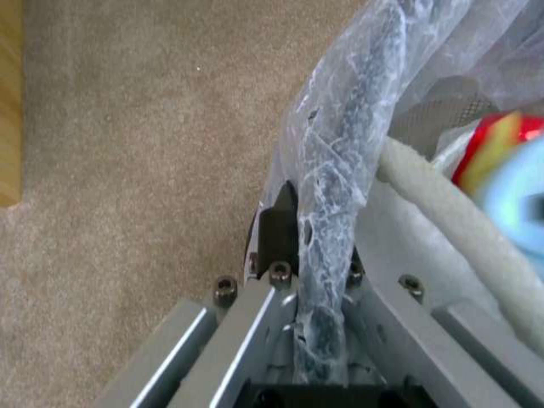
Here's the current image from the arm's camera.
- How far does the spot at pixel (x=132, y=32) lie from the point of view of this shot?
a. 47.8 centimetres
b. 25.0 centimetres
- a.
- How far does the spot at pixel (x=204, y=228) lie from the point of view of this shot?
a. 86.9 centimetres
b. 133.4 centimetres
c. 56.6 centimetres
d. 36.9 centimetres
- d.
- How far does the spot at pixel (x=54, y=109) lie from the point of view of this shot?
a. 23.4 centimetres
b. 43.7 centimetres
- b.
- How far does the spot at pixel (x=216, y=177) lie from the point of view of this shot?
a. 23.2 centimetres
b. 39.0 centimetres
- b.
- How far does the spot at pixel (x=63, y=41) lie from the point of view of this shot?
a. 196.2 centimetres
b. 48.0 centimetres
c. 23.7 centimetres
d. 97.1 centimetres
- b.
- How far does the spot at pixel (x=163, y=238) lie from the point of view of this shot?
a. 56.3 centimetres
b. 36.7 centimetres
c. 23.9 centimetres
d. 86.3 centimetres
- b.
